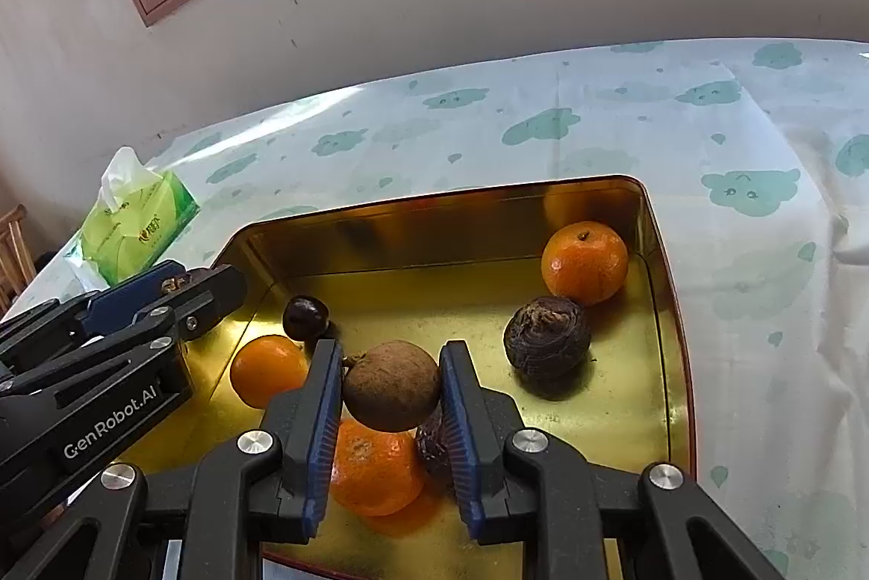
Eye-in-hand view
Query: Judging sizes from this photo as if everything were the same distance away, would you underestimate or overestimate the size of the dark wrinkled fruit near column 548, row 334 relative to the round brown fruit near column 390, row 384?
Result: underestimate
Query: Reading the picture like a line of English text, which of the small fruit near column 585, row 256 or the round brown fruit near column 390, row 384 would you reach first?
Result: the round brown fruit
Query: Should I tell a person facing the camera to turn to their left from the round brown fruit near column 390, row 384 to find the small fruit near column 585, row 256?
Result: yes
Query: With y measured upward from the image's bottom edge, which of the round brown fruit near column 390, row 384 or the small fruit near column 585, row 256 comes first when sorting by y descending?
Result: the small fruit
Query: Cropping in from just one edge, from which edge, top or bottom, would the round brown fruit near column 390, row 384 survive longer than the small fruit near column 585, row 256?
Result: top
